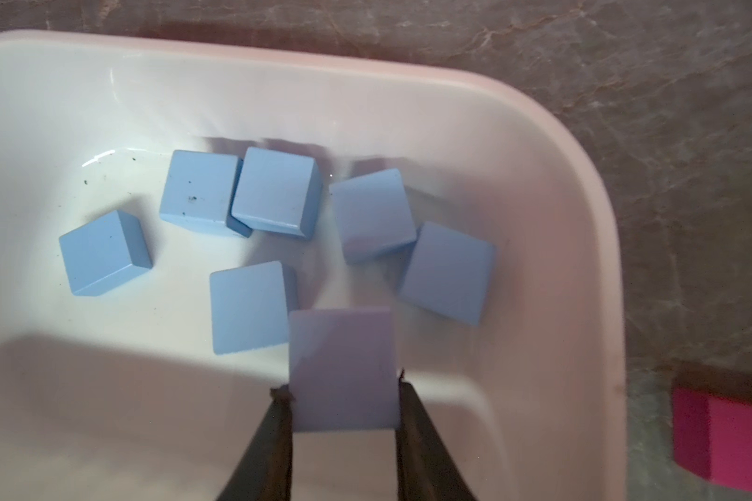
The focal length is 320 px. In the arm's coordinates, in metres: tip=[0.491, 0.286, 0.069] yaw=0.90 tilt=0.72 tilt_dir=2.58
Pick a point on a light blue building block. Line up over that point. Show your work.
Light blue building block: at (343, 365)
Spot straight below the gripper: (340, 407)
Error right in the image ≈ 0.001 m
Error up in the image ≈ 0.013 m
Image right, in the arm's axes = (cos(yaw), sin(yaw)) = (cos(0.90), sin(0.90)) = (0.622, 0.783)
Image up, in the arm's axes = (-sin(yaw), cos(yaw)) = (-0.783, 0.622)
Move = error right × image right + error up × image up = 0.001 × (0.622, 0.783) + 0.013 × (-0.783, 0.622) = (-0.010, 0.009) m
New position = tip + move = (0.491, 0.286) + (-0.010, 0.009) = (0.481, 0.295) m
Distance to move = √((-0.010)² + 0.009²) = 0.013 m
Lined up before moving (within 0.02 m)? 0.013 < 0.02, so yes
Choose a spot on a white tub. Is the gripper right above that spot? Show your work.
White tub: at (40, 73)
Spot straight below the gripper: (340, 407)
Error right in the image ≈ -0.118 m
Error up in the image ≈ 0.110 m
Image right, in the arm's axes = (cos(yaw), sin(yaw)) = (cos(0.90), sin(0.90)) = (0.622, 0.783)
Image up, in the arm's axes = (-sin(yaw), cos(yaw)) = (-0.783, 0.622)
Move = error right × image right + error up × image up = -0.118 × (0.622, 0.783) + 0.110 × (-0.783, 0.622) = (-0.160, -0.024) m
New position = tip + move = (0.491, 0.286) + (-0.160, -0.024) = (0.331, 0.262) m
Distance to move = √((-0.160)² + (-0.024)²) = 0.162 m
Lined up (within 0.02 m)? 0.162 ≥ 0.02, so no
